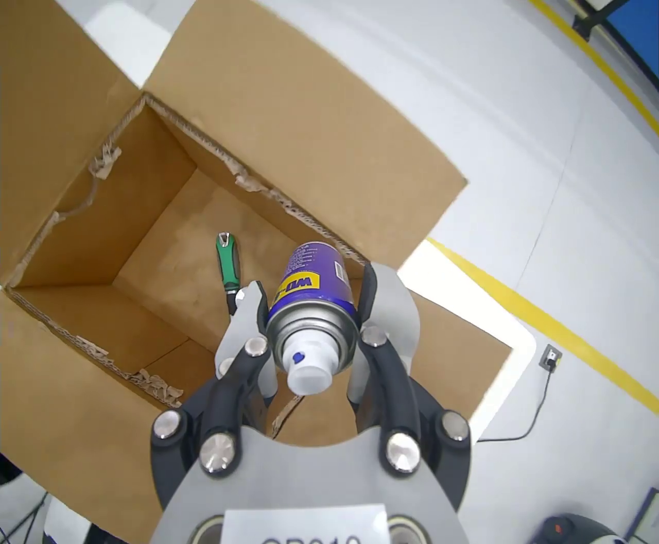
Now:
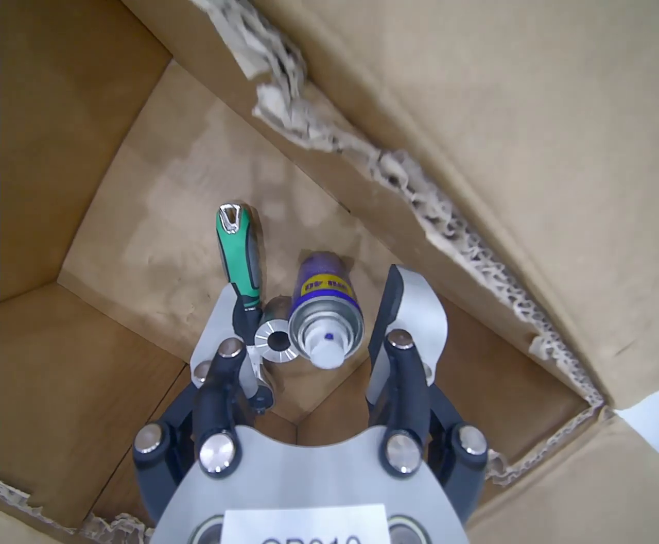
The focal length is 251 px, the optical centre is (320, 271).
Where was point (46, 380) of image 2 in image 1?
[114, 320]
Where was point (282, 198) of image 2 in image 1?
[251, 229]
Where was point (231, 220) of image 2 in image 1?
[224, 240]
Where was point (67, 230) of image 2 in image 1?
[131, 249]
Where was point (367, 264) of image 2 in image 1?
hidden
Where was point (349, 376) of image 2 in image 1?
hidden
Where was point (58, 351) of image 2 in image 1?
[118, 311]
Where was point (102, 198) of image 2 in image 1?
[152, 234]
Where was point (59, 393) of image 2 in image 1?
[122, 326]
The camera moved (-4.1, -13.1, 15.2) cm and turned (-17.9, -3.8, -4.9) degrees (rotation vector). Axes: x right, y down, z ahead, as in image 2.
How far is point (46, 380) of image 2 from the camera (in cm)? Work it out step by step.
In image 1: (114, 320)
Lens distortion: too large to triangulate
Depth by eye ≈ 15.8 cm
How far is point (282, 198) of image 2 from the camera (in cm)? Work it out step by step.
In image 1: (251, 229)
Lens distortion: small
Corrected for the turn = (251, 229) rotated by (17.9, 3.8, 4.9) degrees = (270, 137)
Shift in y = 137 - 198 = -61 px
Pixels from centre = 137 - 271 = -134 px
Depth = (focal length * move down - pixels from centre * move ahead) / shift = (251 * (-13.1) - (-134) * 15.2) / (-61) = (-3288.1 - (-2036.8)) / (-61) = -1251.3 / (-61) = 20.5 cm
